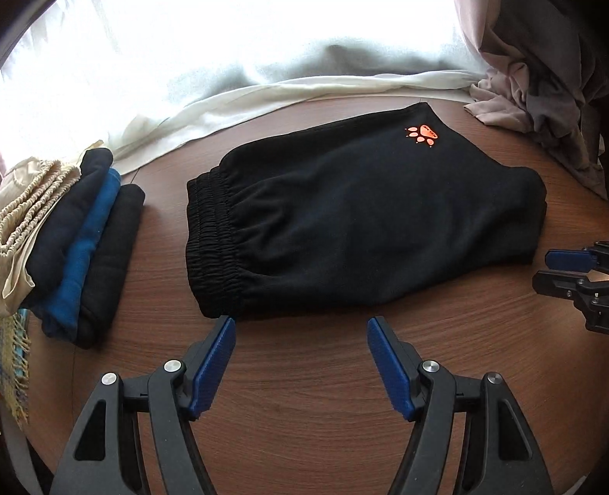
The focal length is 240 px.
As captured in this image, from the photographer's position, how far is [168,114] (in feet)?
1.158

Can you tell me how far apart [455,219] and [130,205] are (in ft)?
1.083

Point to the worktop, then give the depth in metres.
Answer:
[323, 402], 0.126 metres

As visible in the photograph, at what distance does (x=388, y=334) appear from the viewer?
0.092 meters

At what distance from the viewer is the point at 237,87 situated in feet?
1.173

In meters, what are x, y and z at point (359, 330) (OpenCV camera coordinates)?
(0.036, 0.054, 0.147)

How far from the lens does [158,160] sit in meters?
0.319

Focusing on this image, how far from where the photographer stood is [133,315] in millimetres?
178

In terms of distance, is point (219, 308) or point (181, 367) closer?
point (181, 367)

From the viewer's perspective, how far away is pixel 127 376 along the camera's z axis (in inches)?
5.75

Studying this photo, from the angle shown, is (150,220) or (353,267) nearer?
(353,267)

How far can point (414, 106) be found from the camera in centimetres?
26.1

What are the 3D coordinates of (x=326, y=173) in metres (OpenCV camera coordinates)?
(0.019, -0.067, 0.208)

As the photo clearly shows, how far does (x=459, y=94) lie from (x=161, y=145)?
56.7cm

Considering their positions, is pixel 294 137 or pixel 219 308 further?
pixel 294 137

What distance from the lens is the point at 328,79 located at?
0.323 m

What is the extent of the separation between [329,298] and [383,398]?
7.4 centimetres
